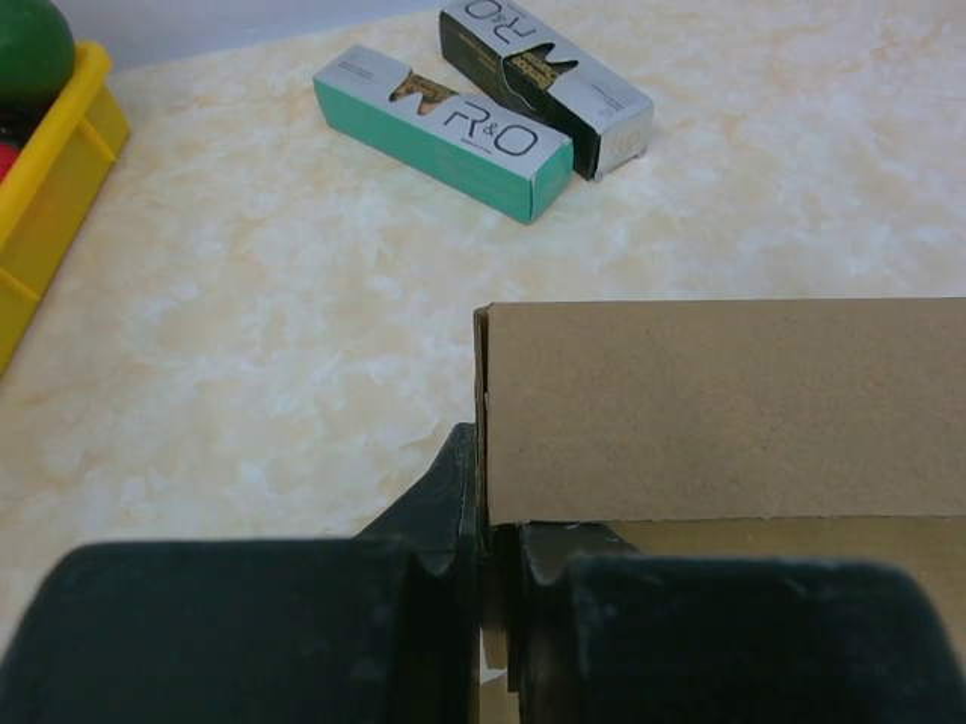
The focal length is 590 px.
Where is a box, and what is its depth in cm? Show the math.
Pixel: (504, 159)
Edges: (421, 169), (459, 94)
Size in the image = √((459 − 421)² + (169 − 94)²) = 84 px
Actual size ≈ 5.5 cm
Depth = focal length × actual size ÷ size in the image = 590 × 5.5 ÷ 84 = 38.6 cm
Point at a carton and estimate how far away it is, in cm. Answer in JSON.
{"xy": [732, 429], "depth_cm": 9.4}
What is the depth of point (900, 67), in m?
0.442
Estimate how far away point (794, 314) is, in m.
0.109
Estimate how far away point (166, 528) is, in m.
0.301
